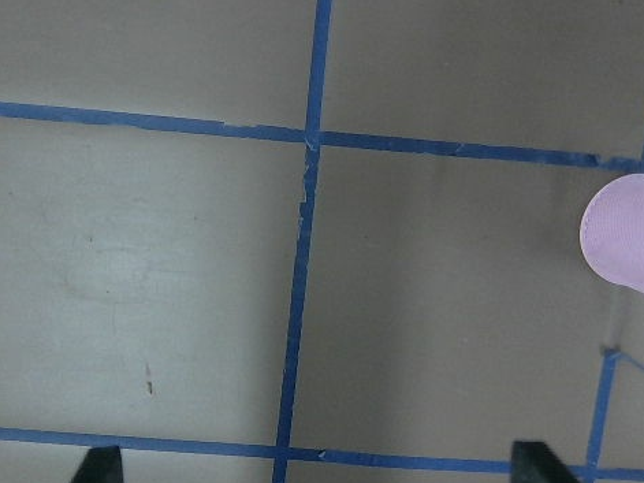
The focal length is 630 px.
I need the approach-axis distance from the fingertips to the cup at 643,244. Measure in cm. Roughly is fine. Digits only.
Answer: 23
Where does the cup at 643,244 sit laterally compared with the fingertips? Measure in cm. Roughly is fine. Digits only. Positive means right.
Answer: +22
